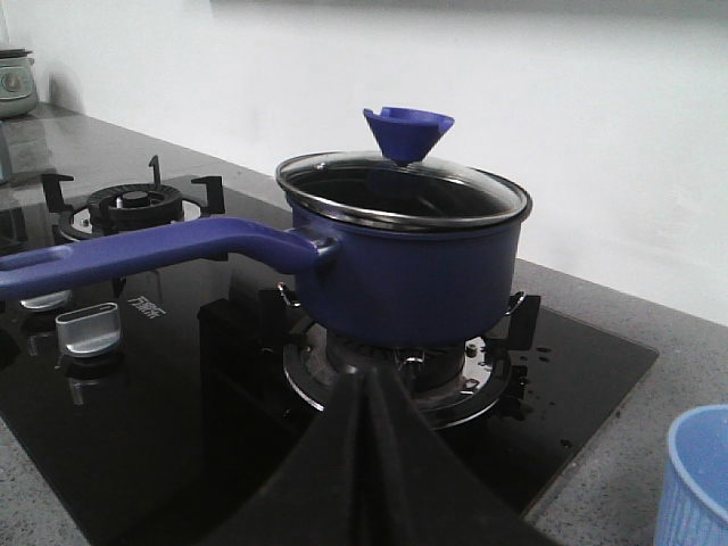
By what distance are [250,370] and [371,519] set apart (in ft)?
1.144

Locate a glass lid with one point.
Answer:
[402,188]

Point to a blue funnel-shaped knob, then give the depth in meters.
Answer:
(408, 132), 0.361 meters

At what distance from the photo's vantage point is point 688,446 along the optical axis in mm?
247

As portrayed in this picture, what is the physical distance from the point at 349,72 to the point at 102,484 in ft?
1.901

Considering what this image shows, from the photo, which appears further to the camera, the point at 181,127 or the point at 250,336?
the point at 181,127

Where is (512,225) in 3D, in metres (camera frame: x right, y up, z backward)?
(0.089, 0.022, -0.346)

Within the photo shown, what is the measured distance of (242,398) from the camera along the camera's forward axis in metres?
0.399

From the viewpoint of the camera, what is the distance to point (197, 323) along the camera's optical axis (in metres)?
0.495

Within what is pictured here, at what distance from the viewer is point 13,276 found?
0.763 ft

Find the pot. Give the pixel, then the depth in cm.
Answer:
(408,267), 32.6 cm

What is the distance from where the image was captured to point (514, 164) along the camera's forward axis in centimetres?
62.4

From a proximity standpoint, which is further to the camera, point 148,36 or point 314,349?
point 148,36

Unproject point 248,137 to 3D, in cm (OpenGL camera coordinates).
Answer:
(-20.0, 20.7, -93.1)

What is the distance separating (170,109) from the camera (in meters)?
1.069

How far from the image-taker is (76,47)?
4.065 feet

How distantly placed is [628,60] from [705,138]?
99 millimetres

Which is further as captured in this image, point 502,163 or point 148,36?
point 148,36

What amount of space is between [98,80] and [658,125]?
1.140 m

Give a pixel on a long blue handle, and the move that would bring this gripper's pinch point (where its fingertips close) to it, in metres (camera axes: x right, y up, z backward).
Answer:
(149,253), offset (-0.104, 0.036, -0.146)

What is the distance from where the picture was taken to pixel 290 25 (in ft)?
2.586
